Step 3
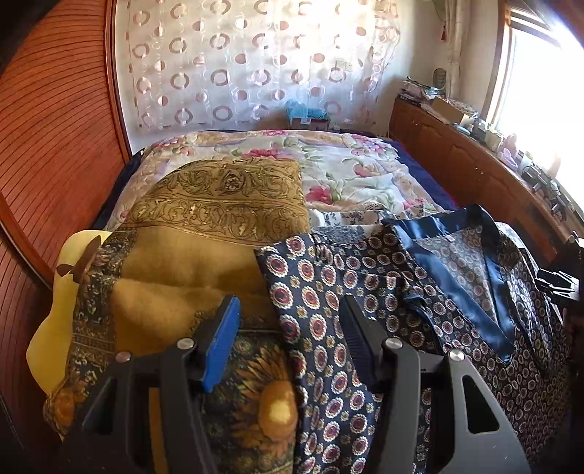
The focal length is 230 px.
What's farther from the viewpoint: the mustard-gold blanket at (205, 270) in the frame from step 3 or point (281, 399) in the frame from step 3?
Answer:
mustard-gold blanket at (205, 270) in the frame from step 3
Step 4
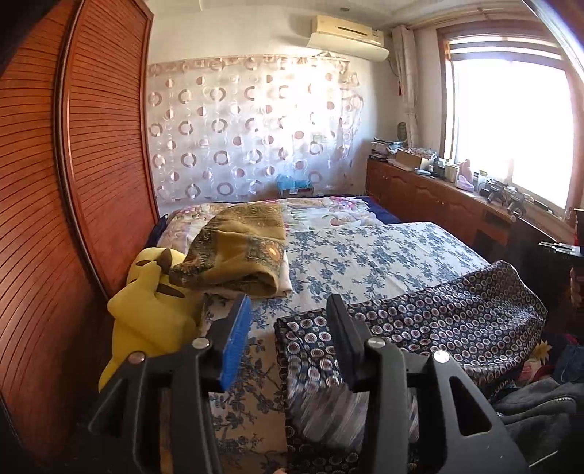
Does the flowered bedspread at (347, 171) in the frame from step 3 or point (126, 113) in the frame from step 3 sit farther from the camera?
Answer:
point (126, 113) in the frame from step 3
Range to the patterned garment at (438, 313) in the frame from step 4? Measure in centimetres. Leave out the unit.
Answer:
29.0
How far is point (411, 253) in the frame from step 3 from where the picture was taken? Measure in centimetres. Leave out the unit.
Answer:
22.2
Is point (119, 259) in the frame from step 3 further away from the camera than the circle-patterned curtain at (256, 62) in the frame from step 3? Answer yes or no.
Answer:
no
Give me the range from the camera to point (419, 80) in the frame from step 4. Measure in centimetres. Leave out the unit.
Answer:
156.9
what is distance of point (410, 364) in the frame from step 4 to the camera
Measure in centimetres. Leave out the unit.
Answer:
6.5
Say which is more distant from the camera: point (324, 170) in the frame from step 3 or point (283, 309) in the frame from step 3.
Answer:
point (324, 170) in the frame from step 3
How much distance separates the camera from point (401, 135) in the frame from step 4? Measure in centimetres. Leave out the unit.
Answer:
209.4
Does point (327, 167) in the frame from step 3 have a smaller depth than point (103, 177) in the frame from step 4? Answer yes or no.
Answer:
no
